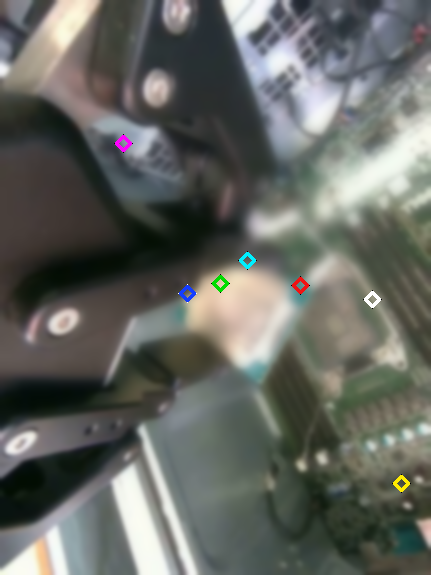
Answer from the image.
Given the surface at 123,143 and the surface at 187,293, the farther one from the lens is the surface at 123,143.
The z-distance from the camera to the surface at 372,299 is 271 mm.
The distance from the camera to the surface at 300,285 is 135 mm.
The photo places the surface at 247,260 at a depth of 127 mm.
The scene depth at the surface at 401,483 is 259 mm.
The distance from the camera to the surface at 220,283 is 150 mm.
